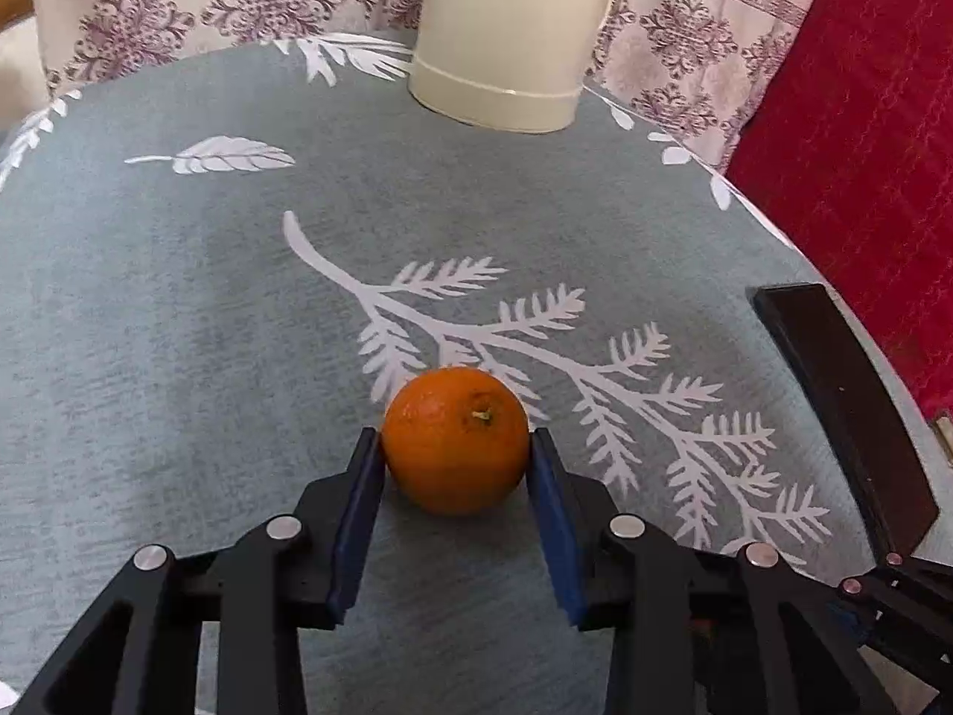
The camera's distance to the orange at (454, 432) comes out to 10.4 cm.
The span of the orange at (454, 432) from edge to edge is 3.6 cm.
